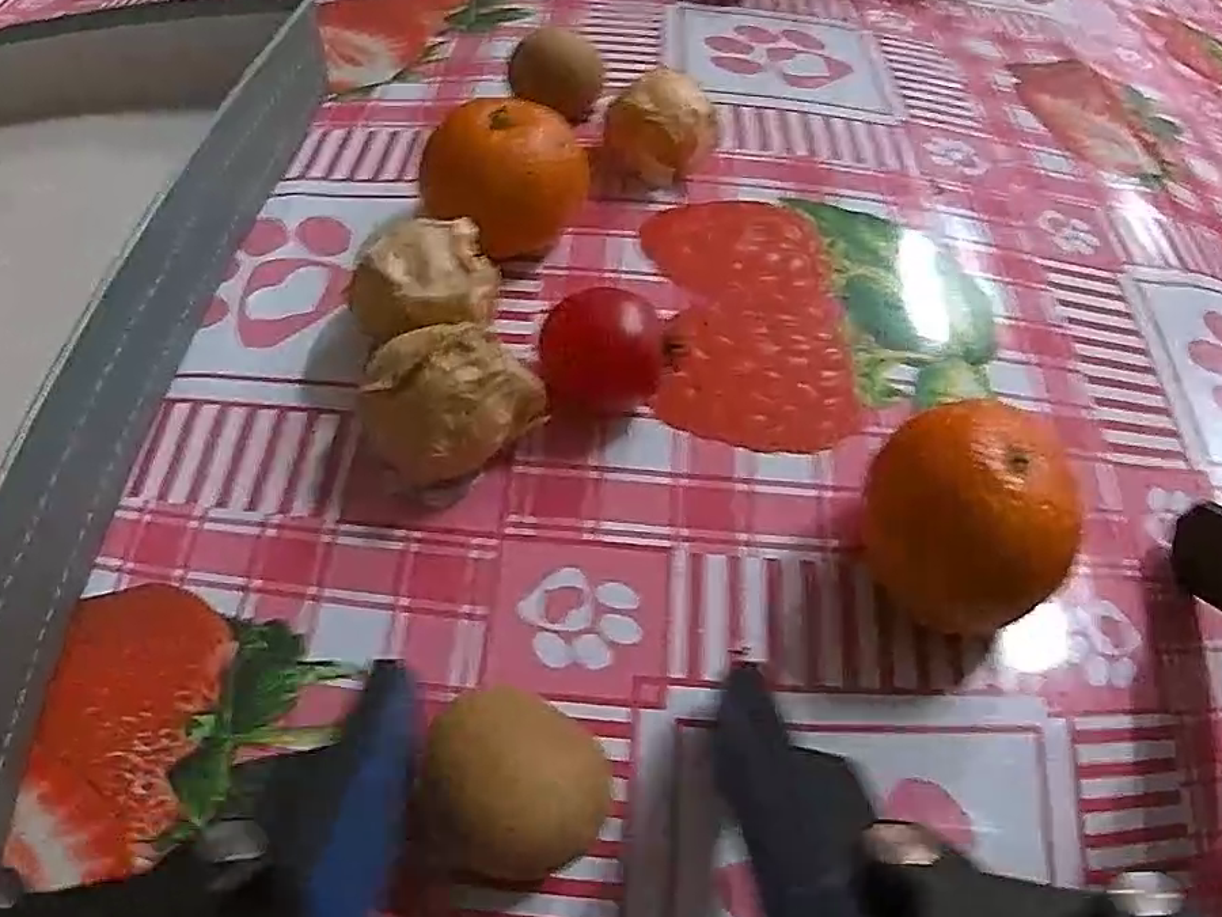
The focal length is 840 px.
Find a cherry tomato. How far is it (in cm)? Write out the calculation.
Pixel: (599, 340)
Edges: (602, 287), (602, 413)
Span in pixels = 413 − 287 = 126 px
Physical span ≈ 2.3 cm
Depth = focal length × physical span / span in pixels = 840 × 2.3 / 126 = 15.3 cm
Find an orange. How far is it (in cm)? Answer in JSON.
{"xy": [968, 504], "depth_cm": 11.4}
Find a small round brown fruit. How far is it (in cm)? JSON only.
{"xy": [516, 781], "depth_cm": 9.9}
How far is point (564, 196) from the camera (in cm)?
17.1
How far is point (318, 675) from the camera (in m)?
0.130
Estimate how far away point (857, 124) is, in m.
0.221
